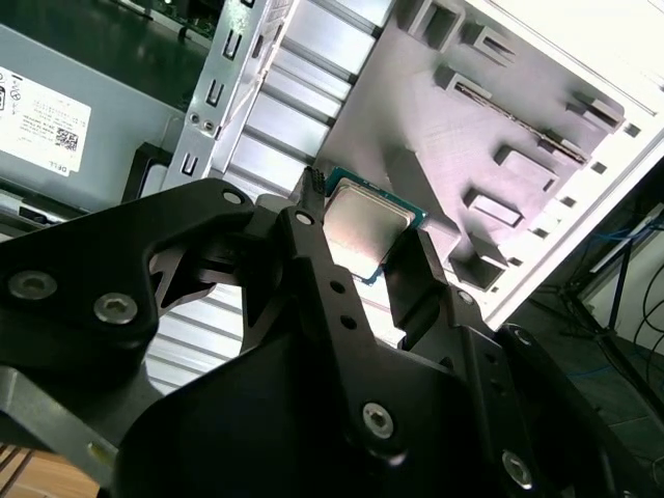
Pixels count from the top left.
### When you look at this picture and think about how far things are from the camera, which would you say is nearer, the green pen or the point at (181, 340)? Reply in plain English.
I can't answer that: there isn't a green pen in the photo.

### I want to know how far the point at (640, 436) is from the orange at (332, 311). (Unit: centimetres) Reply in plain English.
I don't see any orange in this image.

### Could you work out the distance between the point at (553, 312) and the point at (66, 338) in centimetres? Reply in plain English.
It's about 161.7cm.

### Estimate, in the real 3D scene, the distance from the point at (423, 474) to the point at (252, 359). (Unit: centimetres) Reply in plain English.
Looks like 3.4cm.

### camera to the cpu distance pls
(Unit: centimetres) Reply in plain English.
The camera is 14.8cm from the cpu.

